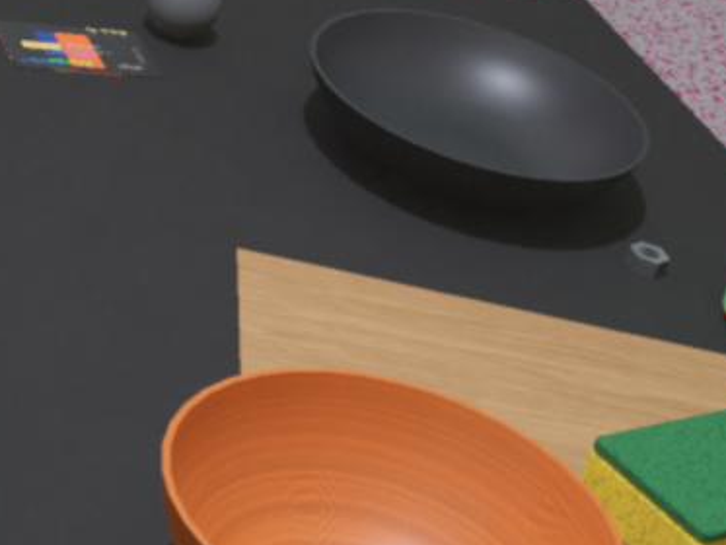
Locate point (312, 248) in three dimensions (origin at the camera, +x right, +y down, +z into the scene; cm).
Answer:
(-2.5, -1.2, 128.1)

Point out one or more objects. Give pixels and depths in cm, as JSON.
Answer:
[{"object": "sponge", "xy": [725, 495], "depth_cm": 111.3}, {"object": "ball", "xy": [183, 0], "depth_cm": 142.7}]

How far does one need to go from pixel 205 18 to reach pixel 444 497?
1.521ft

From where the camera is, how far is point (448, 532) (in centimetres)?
105.1

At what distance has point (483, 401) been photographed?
119.4 cm

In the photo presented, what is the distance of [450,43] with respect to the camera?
1.475m

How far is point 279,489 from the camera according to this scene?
3.416 ft

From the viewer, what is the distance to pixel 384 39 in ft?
4.777

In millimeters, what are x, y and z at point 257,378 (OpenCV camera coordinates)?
(-42, 43, 1029)

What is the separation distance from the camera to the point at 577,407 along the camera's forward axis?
3.982 ft

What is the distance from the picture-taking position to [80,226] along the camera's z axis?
123.4 centimetres

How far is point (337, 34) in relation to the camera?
142.5cm
